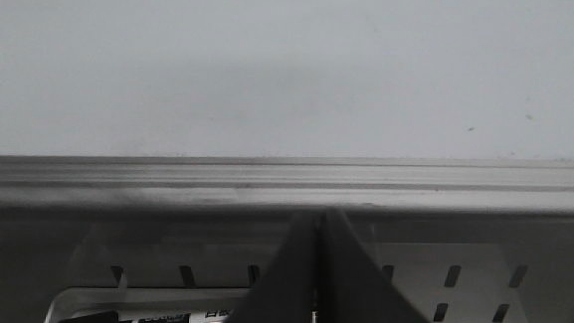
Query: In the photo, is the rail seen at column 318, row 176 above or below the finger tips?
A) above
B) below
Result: A)
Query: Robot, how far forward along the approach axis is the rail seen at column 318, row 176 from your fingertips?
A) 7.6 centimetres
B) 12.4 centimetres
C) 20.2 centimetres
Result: A)
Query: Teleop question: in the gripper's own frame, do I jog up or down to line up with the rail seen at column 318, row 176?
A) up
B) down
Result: B)
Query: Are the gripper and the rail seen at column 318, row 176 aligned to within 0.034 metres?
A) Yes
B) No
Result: A)
